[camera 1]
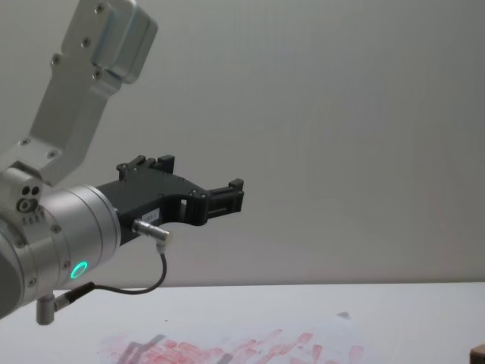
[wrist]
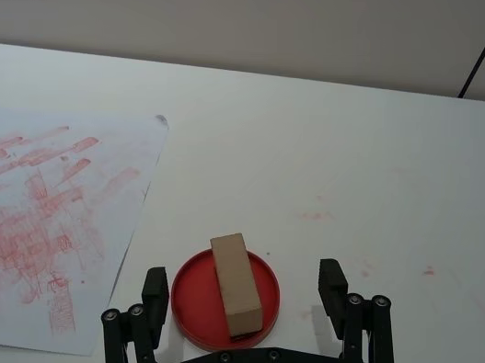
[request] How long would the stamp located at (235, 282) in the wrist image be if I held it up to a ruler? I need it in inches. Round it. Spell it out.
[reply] Two inches.
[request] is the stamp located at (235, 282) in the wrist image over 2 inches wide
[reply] No.
